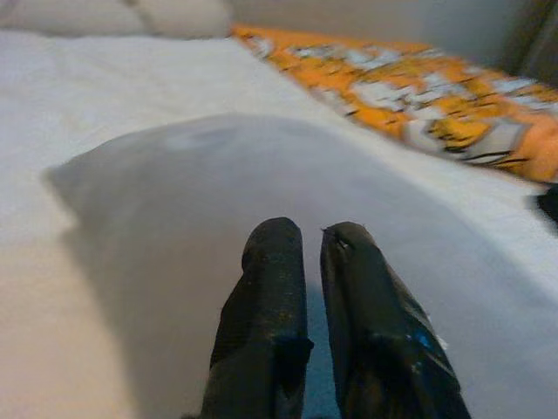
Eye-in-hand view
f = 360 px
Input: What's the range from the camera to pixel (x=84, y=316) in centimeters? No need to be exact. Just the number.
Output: 26
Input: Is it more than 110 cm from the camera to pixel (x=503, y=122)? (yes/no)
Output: no
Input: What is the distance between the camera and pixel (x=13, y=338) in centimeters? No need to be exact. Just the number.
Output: 24
